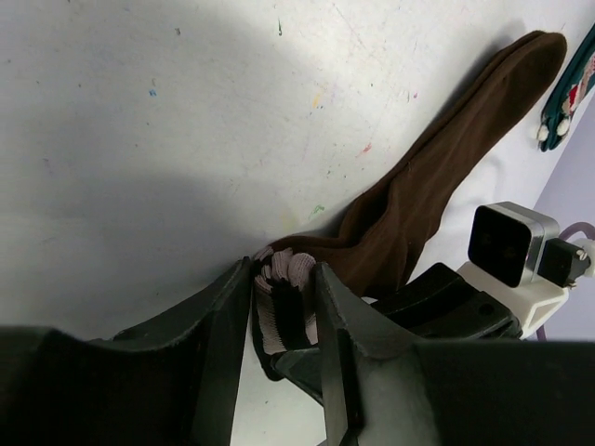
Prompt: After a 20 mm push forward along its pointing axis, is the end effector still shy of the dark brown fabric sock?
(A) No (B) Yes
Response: B

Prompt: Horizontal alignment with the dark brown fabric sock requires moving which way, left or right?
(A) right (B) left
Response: A

